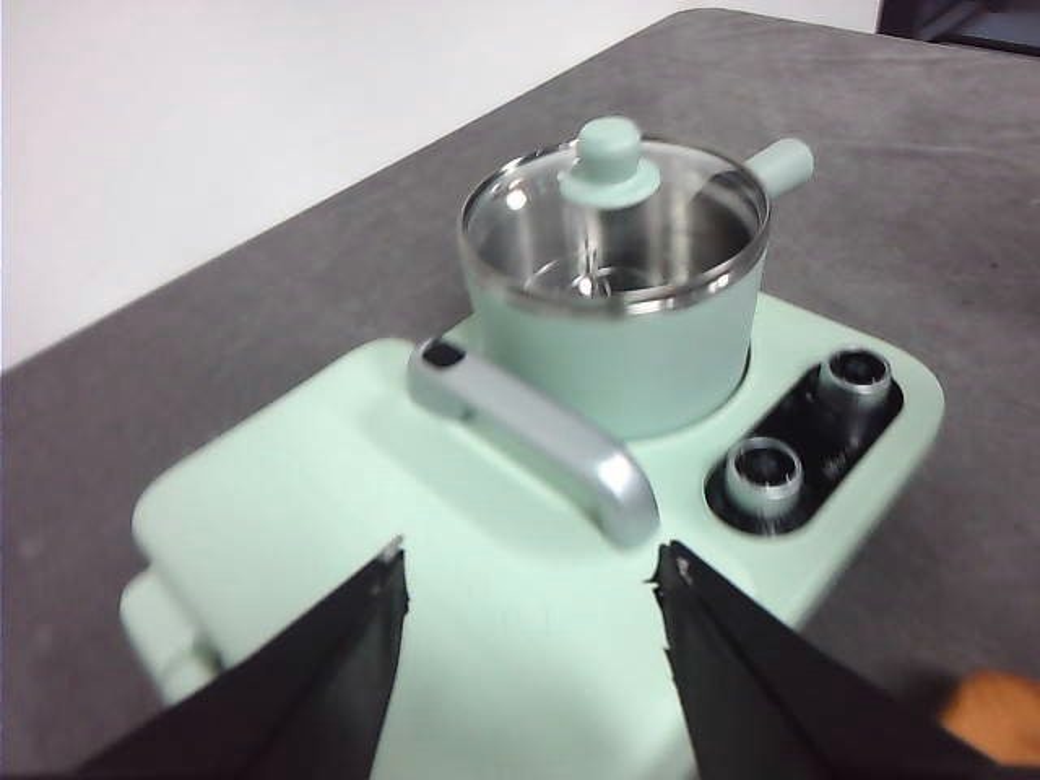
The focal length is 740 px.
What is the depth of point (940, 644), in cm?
34.5
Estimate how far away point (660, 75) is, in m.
0.854
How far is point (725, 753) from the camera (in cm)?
9.2
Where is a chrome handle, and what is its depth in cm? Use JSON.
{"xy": [537, 441], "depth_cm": 29.7}
